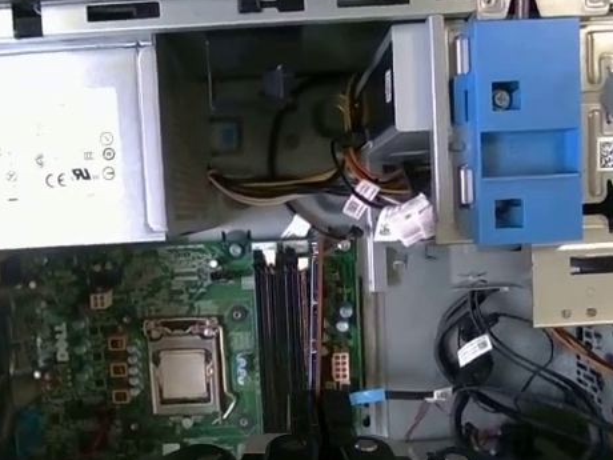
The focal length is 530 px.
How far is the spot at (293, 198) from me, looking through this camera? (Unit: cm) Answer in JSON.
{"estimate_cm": 35.2}

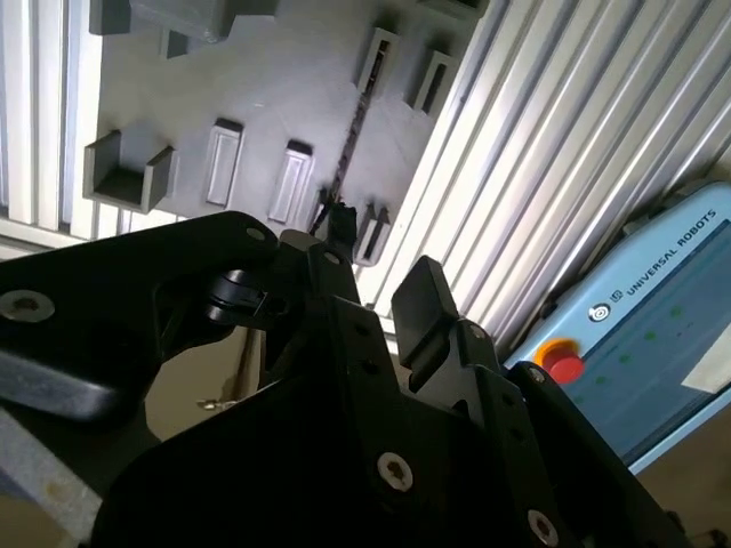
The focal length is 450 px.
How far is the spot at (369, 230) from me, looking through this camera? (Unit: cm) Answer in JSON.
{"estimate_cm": 31.4}

